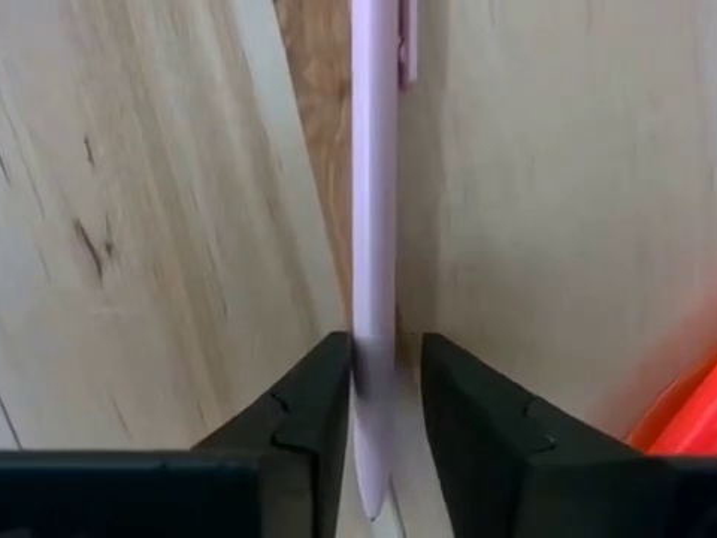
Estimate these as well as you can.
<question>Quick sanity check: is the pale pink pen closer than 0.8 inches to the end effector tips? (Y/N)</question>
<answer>N</answer>
